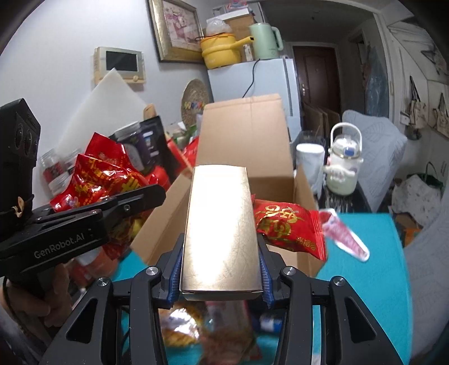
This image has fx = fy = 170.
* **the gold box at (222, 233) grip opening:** 4.3cm
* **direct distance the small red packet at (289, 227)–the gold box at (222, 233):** 5.0cm
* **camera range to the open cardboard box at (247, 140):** 39.7cm
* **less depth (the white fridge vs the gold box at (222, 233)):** the gold box
